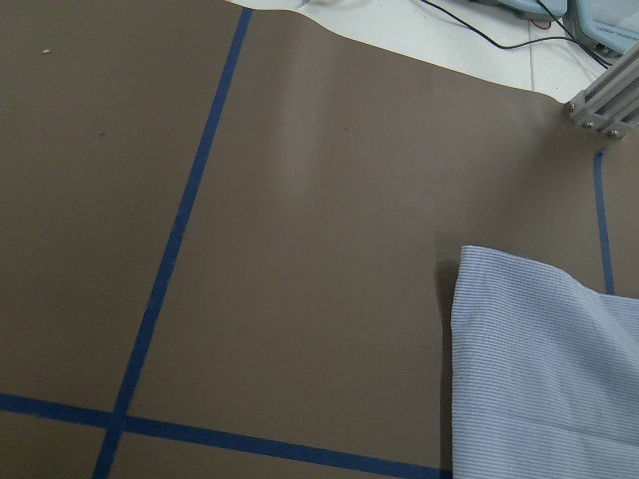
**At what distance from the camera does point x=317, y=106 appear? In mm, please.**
444 millimeters

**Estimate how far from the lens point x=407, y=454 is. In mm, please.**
340 millimeters

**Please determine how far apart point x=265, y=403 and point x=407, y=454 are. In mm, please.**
111 millimeters

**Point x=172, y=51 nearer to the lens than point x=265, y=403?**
no

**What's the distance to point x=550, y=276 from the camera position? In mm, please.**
397 millimeters

